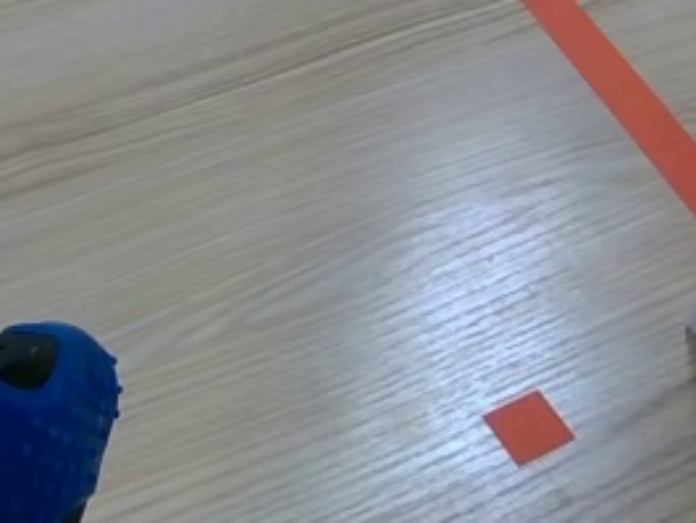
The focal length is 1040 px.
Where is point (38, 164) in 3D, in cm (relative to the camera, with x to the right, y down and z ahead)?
(-10.8, -3.4, 37.3)

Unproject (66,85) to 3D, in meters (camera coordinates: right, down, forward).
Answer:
(-0.104, -0.065, 0.396)

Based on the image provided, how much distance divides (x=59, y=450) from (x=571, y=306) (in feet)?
0.802

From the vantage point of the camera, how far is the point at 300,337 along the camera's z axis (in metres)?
0.324

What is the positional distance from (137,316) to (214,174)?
0.062 meters

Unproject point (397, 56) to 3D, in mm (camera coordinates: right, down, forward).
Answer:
(20, -77, 397)

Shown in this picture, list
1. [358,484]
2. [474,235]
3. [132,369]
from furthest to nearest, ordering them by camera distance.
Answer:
[474,235] → [132,369] → [358,484]

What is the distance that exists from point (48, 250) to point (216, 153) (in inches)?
2.63

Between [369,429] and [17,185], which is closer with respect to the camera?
[369,429]

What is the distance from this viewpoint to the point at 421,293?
0.331 meters

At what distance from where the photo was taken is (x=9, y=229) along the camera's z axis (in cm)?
35.5

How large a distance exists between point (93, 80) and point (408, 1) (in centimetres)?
12.5

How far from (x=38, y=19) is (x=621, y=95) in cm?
22.7

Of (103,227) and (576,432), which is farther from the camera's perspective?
(103,227)

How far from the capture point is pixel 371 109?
0.381 meters

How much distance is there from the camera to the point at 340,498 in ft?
0.954

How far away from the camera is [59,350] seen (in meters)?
0.102

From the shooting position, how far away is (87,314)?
1.094ft

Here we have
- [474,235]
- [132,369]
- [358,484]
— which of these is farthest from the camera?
[474,235]

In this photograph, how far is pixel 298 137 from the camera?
374 millimetres

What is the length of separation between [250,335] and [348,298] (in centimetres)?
3.3

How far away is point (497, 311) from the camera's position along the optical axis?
32.5 cm

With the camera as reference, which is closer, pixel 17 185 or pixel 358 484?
pixel 358 484
